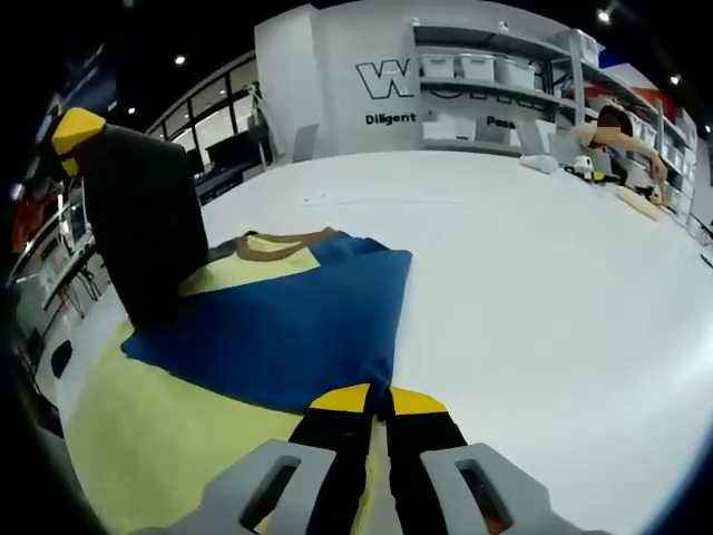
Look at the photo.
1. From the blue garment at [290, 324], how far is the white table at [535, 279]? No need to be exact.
Looks like 211 millimetres.
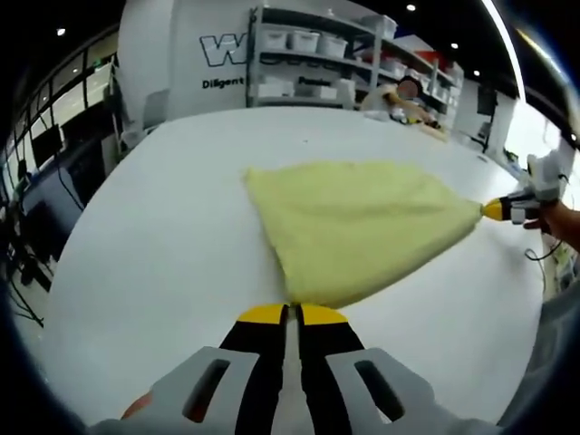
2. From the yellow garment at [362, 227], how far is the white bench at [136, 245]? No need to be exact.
Looks like 251 millimetres.
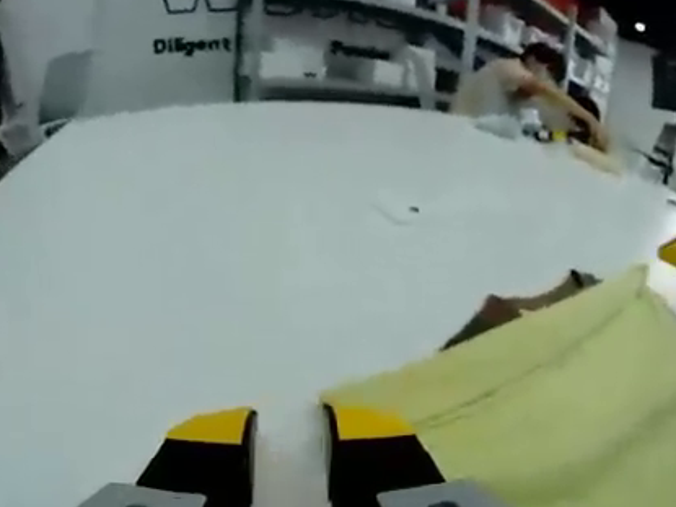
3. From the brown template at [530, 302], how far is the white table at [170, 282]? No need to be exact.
Looks like 247 millimetres.
